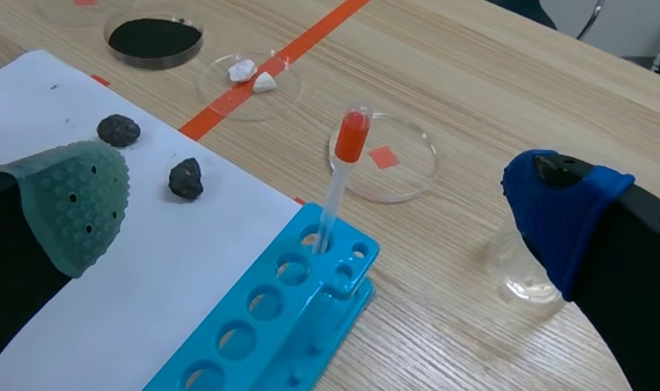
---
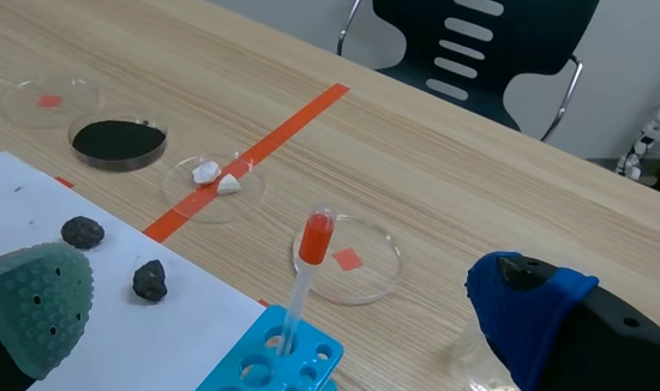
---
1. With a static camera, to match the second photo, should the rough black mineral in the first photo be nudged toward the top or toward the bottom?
Toward the bottom.
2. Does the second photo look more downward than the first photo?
No.
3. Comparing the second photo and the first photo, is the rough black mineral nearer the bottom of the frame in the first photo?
No.
